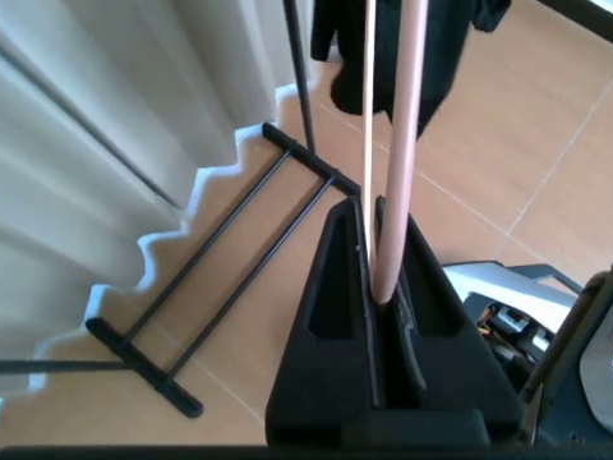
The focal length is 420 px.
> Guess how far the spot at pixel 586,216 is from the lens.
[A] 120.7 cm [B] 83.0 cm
[A] 120.7 cm
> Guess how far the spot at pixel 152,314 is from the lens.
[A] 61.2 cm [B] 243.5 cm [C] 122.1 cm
[C] 122.1 cm
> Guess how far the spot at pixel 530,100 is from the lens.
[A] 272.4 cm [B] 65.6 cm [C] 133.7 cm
[C] 133.7 cm
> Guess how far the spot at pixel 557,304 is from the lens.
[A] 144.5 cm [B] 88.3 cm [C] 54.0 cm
[B] 88.3 cm
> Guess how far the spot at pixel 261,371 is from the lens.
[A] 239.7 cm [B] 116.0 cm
[B] 116.0 cm
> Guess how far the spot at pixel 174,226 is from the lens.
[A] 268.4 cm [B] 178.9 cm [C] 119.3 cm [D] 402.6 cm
[C] 119.3 cm
